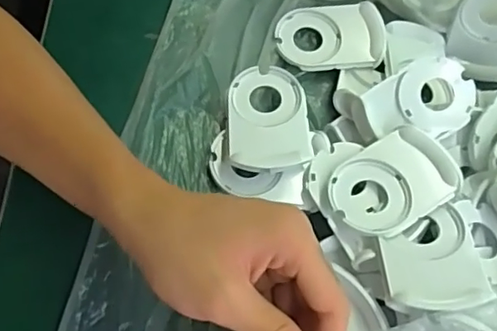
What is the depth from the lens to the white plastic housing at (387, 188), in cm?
35.7
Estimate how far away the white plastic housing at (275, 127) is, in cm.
38.9
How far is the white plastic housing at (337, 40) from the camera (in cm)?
43.0
